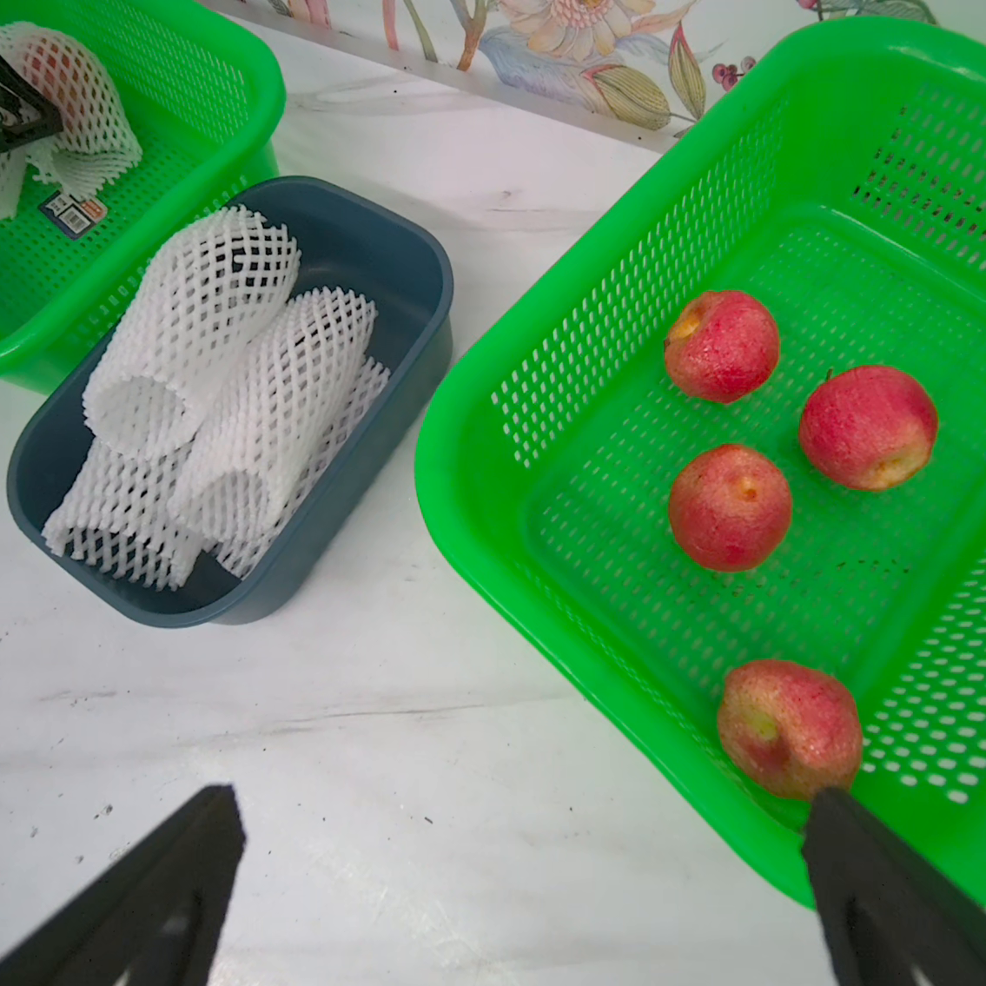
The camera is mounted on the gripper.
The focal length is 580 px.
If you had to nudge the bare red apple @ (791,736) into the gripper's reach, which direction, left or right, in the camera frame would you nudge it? Left.
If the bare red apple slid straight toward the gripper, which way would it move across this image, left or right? Left.
